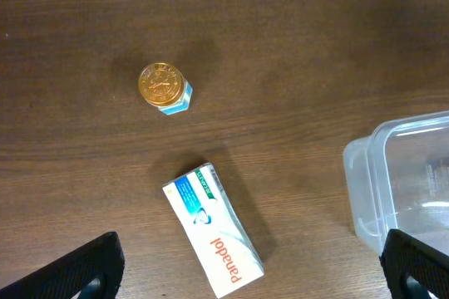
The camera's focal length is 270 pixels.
The gold lid, as compared with the container at pixel x=405, y=162, is found further to the left in the image.
Toward the container at pixel x=405, y=162, the gold lid must move in the image in this vertical direction: down.
